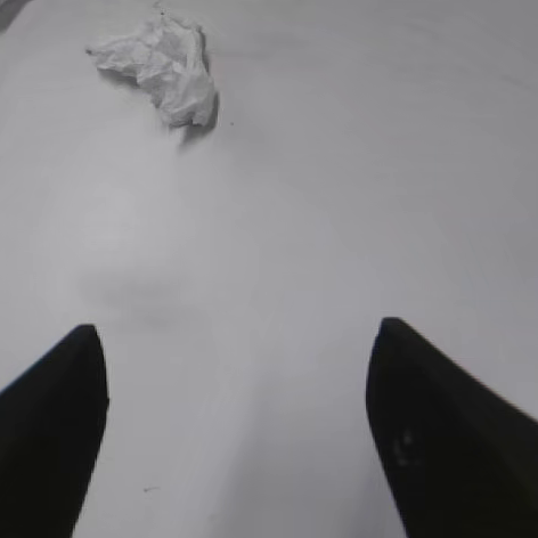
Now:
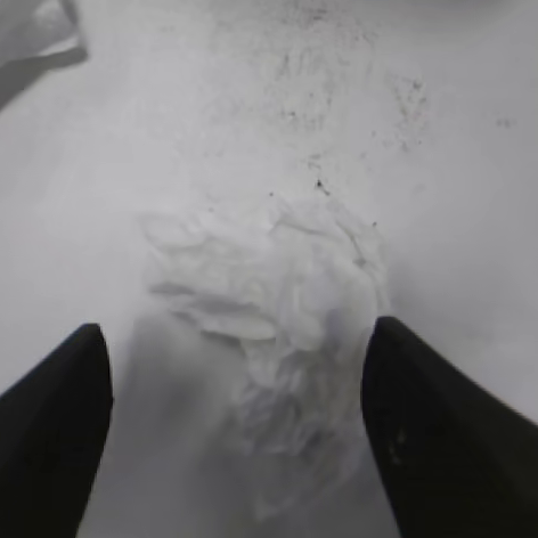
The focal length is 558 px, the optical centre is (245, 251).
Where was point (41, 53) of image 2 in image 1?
out of view
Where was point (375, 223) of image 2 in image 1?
[195, 22]
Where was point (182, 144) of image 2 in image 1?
[97, 14]
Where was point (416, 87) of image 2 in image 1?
out of view
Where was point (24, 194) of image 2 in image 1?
[31, 55]
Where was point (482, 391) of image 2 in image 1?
on the gripper
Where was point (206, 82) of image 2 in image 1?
out of view
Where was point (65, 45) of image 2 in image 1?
out of view
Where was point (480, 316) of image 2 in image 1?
[257, 47]
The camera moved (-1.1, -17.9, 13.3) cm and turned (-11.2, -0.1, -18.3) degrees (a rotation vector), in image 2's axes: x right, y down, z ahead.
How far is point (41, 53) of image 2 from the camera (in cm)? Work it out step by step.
In image 1: out of view, so can't triangulate
Estimated depth ≈ 13.8 cm
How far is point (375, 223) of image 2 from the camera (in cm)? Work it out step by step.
In image 1: (195, 22)
Lens distortion: small
With the camera's turn undone = (195, 22) rotated by (11.2, 0.1, 18.3) degrees = (292, -121)
Parallax in y = -121 - 223 = -344 px
Pixels from centre = -121 - 251 = -372 px
Depth = (focal length * move down - pixels from centre * move ahead) / parallax = (558 * (-17.9) - (-372) * 13.3) / (-344) = (-9988.2 - (-4947.6)) / (-344) = -5040.6 / (-344) = 14.7 cm
